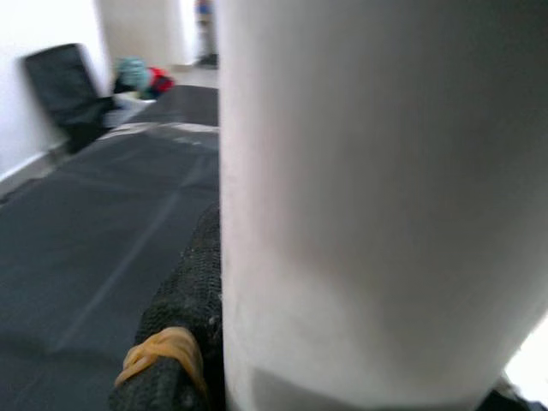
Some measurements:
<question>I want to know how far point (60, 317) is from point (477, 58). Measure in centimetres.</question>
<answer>28.9 centimetres</answer>
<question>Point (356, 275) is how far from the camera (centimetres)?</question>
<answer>6.2 centimetres</answer>
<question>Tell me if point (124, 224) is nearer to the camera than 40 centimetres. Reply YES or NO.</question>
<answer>YES</answer>
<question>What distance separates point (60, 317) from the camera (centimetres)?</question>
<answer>24.8 centimetres</answer>
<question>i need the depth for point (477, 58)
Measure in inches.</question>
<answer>2.4 inches</answer>
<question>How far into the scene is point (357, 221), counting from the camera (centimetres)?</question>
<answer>6.0 centimetres</answer>
